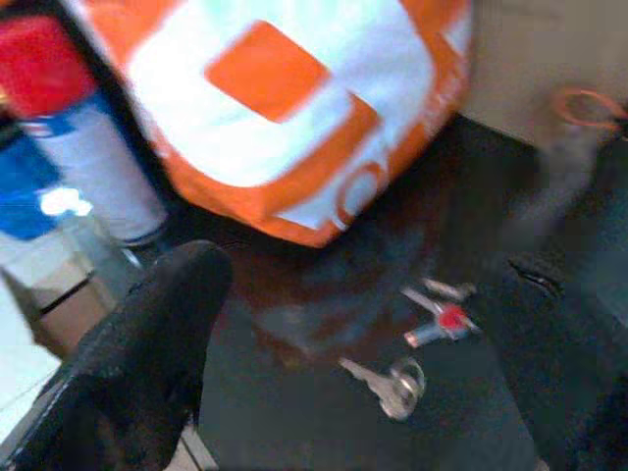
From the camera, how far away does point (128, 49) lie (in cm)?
23.2

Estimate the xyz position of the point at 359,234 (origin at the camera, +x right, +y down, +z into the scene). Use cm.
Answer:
(3.8, -0.1, 35.7)

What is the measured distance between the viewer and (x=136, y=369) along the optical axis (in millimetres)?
61

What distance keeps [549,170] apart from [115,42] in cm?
36.6

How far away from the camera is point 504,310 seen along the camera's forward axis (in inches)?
3.48

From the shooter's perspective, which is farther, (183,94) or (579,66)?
(579,66)

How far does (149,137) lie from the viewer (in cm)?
30.2

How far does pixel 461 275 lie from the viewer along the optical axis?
1.024 feet

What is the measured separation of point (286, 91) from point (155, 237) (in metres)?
0.230

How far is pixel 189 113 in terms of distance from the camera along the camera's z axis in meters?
0.247

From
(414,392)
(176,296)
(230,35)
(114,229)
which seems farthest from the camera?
(114,229)

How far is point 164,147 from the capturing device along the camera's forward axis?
290 mm

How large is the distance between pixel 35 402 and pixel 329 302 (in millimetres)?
269

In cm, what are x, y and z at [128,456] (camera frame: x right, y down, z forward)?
(-2.9, 3.4, 6.1)

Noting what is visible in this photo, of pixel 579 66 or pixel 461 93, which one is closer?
pixel 579 66

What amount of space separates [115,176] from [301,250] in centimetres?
17.3

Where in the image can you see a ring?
(392, 383)

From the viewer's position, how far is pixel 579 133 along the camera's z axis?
0.354m
